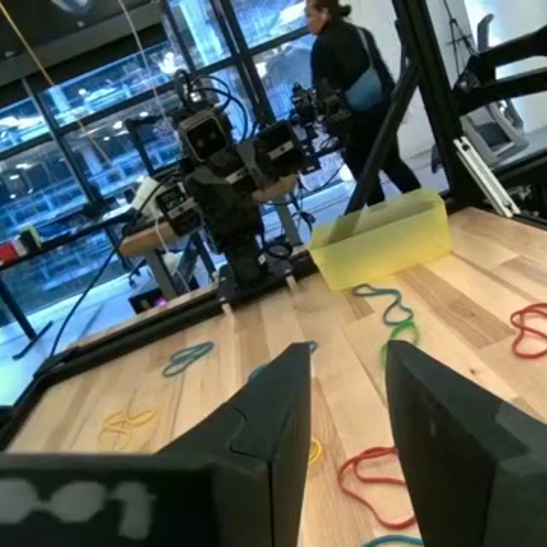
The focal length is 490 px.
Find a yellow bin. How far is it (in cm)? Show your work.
Location: (397, 240)
Endpoints: (316, 263), (447, 216)
Size in pixels = sqrt((447 - 316)**2 + (263 - 216)**2) = 139 px
Real size ~ 18.0 cm
Depth = focal length * real size / size in pixels = 490 * 18.0 / 139 = 63.5 cm
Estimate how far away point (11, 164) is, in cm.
407.5
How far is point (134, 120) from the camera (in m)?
4.046
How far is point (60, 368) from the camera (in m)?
0.778
